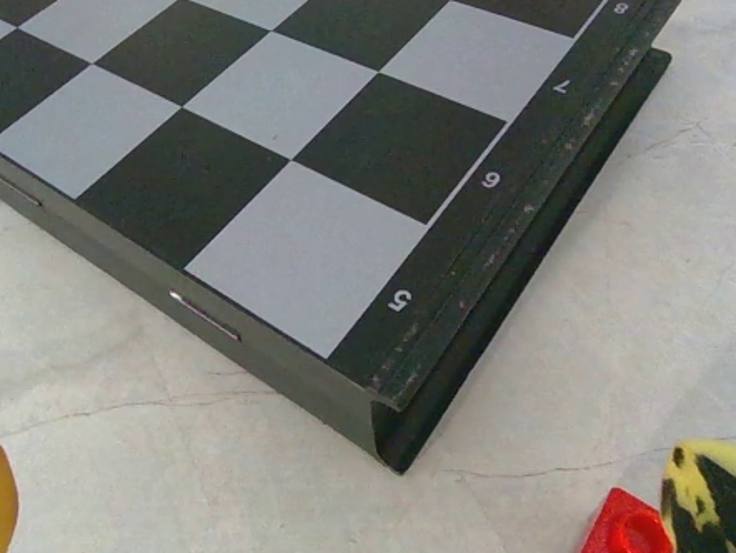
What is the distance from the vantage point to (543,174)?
158 millimetres

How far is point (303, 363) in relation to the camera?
0.456 feet

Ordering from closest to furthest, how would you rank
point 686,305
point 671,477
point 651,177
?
point 671,477
point 686,305
point 651,177

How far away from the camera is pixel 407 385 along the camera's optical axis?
0.129 metres

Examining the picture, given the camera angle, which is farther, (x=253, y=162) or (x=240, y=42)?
(x=240, y=42)

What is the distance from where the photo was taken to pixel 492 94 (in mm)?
174

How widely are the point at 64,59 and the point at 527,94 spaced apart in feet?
0.460

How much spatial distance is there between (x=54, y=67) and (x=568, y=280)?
16.7cm

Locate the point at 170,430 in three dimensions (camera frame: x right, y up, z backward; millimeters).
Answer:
(-51, -40, -169)

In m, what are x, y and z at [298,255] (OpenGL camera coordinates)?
(-0.016, 0.005, -0.148)

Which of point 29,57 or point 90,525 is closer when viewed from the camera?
point 90,525

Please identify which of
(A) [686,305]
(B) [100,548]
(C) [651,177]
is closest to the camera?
(B) [100,548]

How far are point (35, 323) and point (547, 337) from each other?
14.6 centimetres

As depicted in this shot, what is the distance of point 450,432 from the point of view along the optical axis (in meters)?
0.166

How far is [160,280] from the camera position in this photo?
0.516ft

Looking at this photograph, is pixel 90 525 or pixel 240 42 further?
pixel 240 42

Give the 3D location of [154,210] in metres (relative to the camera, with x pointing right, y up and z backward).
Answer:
(-0.053, 0.016, -0.158)

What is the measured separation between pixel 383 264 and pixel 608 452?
0.072 metres

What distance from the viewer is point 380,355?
0.133 meters

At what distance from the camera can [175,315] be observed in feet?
0.595

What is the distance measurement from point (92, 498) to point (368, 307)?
0.086m

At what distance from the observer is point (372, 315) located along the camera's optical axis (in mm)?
138

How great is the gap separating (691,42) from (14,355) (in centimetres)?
25.5
